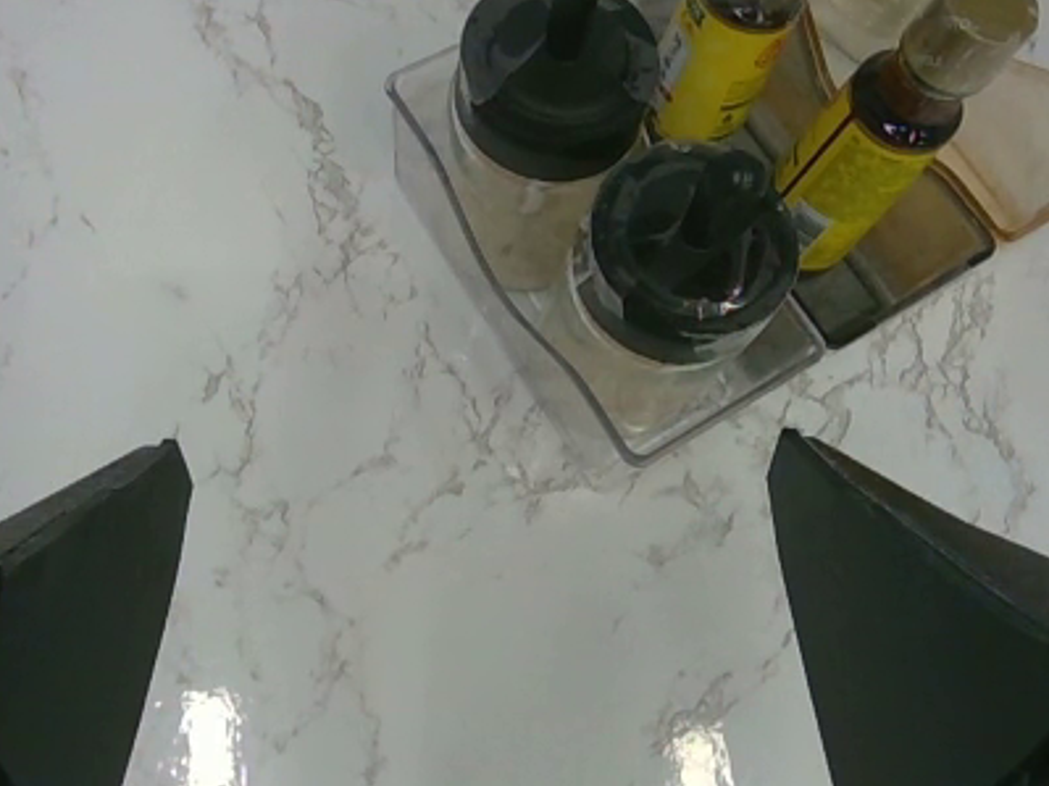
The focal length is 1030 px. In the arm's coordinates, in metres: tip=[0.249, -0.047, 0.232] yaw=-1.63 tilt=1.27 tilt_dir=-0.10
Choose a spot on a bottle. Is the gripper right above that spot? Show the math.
Bottle: pixel (895, 116)
Going straight down, the gripper lands at: (411, 636)
Error right in the picture ≈ 0.142 m
Error up in the picture ≈ 0.143 m
Picture right, in the arm's axes = (cos(yaw), sin(yaw)) = (cos(-1.63), sin(-1.63)) = (-0.059, -0.998)
Picture up, in the arm's axes = (-sin(yaw), cos(yaw)) = (0.998, -0.059)
Move = error right × picture right + error up × picture up = 0.142 × (-0.059, -0.998) + 0.143 × (0.998, -0.059) = (0.134, -0.150) m
Target = tip + move = (0.249, -0.047) + (0.134, -0.150) = (0.383, -0.197) m
Distance to move = √(0.134² + (-0.150)²) = 0.201 m
Lined up (within 0.02 m)? 0.201 ≥ 0.02, so no
